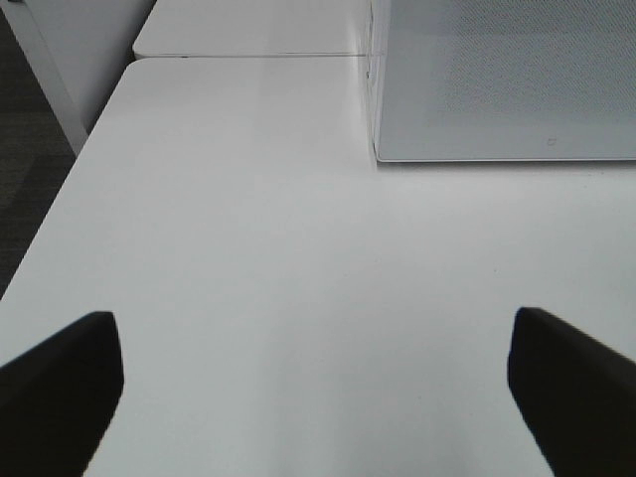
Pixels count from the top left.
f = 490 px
1. Which of pixel (241, 139) and pixel (207, 316) is at the front, depth-wise?
pixel (207, 316)
2. Which of pixel (370, 365) and pixel (494, 111) is at the front, depth-wise?
pixel (370, 365)
3. Which of pixel (156, 370) and pixel (121, 157) is at the front, depth-wise?
pixel (156, 370)
4. Find the depth of pixel (162, 232). Report lengths in mm. No need to be exact. Write numbers in words.
four hundred seventy millimetres
5. Can you measure pixel (162, 232) to pixel (370, 365), in mm? No need to be exact. Write numbers in words.
two hundred thirty-four millimetres
6. Based on this photo, what's the distance between pixel (207, 316) and pixel (241, 139), in mm? No need to be exact. Write numbers in words.
two hundred thirty-two millimetres
